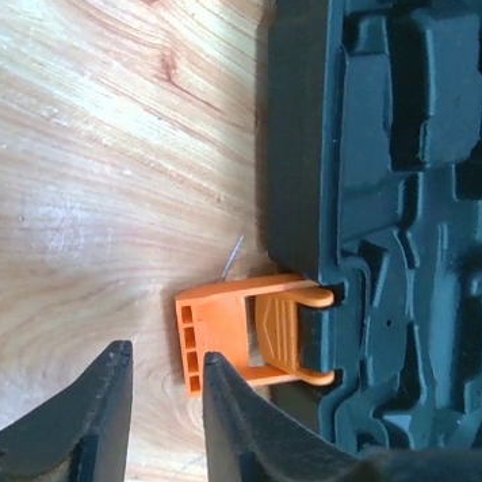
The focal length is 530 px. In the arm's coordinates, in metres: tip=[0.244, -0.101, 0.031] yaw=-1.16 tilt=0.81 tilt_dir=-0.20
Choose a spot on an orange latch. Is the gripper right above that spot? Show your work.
Orange latch: pixel (211, 310)
Where the gripper would land: (128, 336)
Offset right in the image ≈ 0.026 m
Offset up in the image ≈ 0.007 m
Image right, in the arm's axes = (cos(yaw), sin(yaw)) = (cos(-1.16), sin(-1.16)) = (0.399, -0.917)
Image up, in the arm's axes = (-sin(yaw), cos(yaw)) = (0.917, 0.399)
Move = offset right × image right + offset up × image up = 0.026 × (0.399, -0.917) + 0.007 × (0.917, 0.399) = (0.017, -0.021) m
Target = tip + move = (0.244, -0.101) + (0.017, -0.021) = (0.261, -0.122) m
Distance to move = √(0.017² + (-0.021)²) = 0.027 m
Lined up (within 0.02 m)? 0.027 ≥ 0.02, so no
